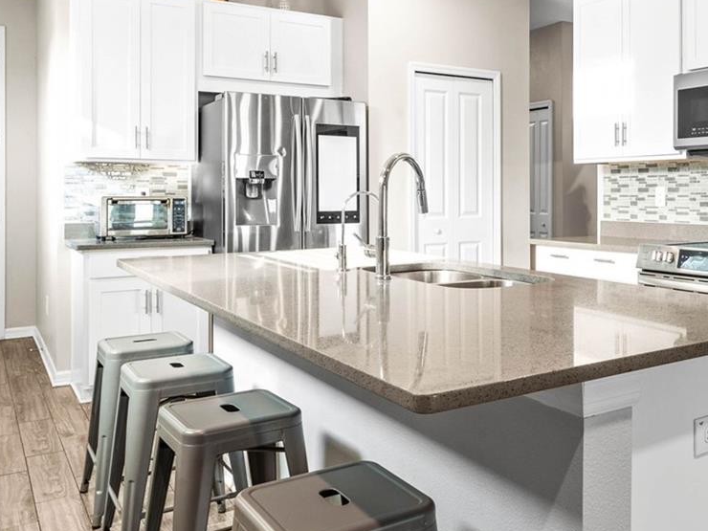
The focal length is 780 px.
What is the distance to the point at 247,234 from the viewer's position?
4.85m

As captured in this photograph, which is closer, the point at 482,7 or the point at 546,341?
the point at 546,341

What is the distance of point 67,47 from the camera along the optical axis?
4.85m

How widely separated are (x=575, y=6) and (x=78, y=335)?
3393 millimetres

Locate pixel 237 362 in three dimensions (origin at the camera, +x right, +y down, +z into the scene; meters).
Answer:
(-0.40, 0.35, 3.05)

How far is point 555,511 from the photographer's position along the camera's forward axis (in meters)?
1.40

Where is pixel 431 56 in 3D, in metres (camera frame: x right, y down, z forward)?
(0.53, -1.42, 5.20)

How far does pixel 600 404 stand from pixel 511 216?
14.6 feet

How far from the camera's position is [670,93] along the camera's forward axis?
3.81 m

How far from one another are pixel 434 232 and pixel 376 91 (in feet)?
3.36

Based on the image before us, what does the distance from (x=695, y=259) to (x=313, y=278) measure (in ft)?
6.00

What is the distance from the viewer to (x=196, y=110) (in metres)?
5.05

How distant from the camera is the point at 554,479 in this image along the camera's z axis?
1395 millimetres

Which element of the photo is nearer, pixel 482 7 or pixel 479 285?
pixel 479 285

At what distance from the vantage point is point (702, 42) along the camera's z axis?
11.8 feet

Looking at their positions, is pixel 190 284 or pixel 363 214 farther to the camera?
pixel 363 214

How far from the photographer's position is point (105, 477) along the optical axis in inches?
112

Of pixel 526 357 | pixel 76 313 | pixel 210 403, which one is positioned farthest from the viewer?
pixel 76 313

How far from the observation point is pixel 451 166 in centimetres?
536

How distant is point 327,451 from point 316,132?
2953 mm

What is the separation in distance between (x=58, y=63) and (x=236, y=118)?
1.12 m

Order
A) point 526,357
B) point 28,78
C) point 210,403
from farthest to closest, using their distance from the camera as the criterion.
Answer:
1. point 28,78
2. point 210,403
3. point 526,357

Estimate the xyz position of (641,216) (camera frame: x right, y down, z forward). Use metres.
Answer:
(1.74, -0.29, 4.51)
